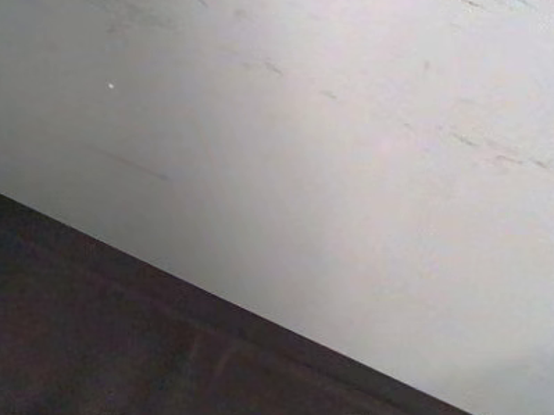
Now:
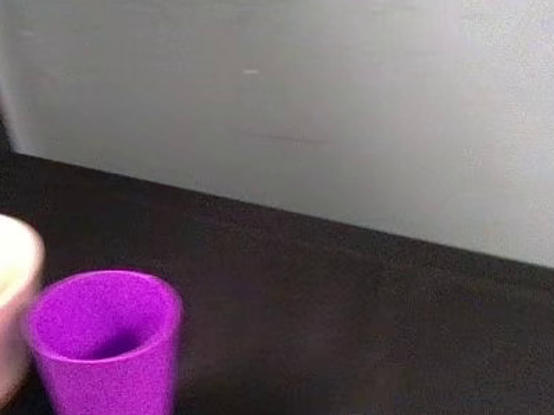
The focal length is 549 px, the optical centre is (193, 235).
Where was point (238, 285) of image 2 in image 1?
[26, 323]
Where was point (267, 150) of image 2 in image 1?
[110, 171]
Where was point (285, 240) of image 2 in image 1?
[96, 279]
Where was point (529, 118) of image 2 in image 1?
[358, 203]
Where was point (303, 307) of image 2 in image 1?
[94, 363]
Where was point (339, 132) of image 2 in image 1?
[186, 171]
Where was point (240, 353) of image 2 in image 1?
[4, 411]
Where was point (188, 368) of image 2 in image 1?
out of view
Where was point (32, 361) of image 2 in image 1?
out of view
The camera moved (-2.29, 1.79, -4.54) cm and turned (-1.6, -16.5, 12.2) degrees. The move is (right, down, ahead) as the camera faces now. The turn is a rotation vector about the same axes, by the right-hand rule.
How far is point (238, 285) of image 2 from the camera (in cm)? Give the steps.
Same point in image 1: (26, 323)
Lens distortion: small
Corrected for the turn = (26, 323) rotated by (1.6, 16.5, -12.2) degrees = (208, 320)
Parallax in y = 320 - 285 = 35 px
Pixels from centre = 320 - 235 = 85 px
Depth = (focal length * move down - pixels from centre * move ahead) / parallax = (549 * 1.79 - 85 * (-4.54)) / 35 = (982.71 - (-385.9)) / 35 = 1368.61 / 35 = 39.1 cm
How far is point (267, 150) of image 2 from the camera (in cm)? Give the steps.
Same point in image 1: (110, 171)
Lens distortion: small
Corrected for the turn = (110, 171) rotated by (1.6, 16.5, -12.2) degrees = (255, 158)
Parallax in x = 255 - 267 = -12 px
Pixels from centre = 255 - 193 = 62 px
Depth = (focal length * move right - pixels from centre * move ahead) / parallax = (549 * (-2.29) - 62 * (-4.54)) / (-12) = (-1257.21 - (-281.48)) / (-12) = -975.73 / (-12) = 81.3 cm
